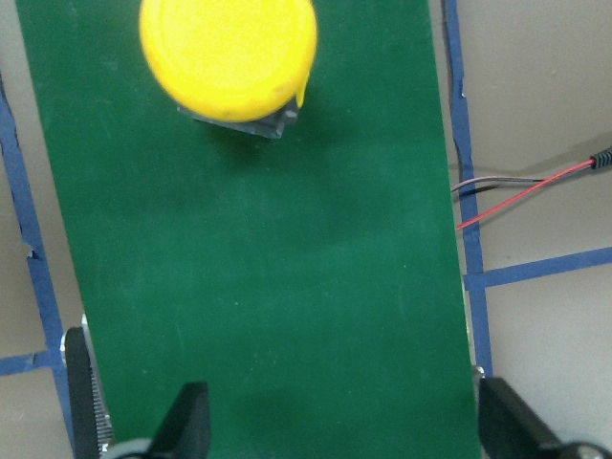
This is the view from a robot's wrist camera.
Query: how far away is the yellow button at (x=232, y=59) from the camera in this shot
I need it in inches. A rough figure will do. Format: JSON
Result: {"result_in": 4}
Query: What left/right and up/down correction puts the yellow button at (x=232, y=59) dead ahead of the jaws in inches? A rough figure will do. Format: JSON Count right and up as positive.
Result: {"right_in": -1, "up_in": 4}
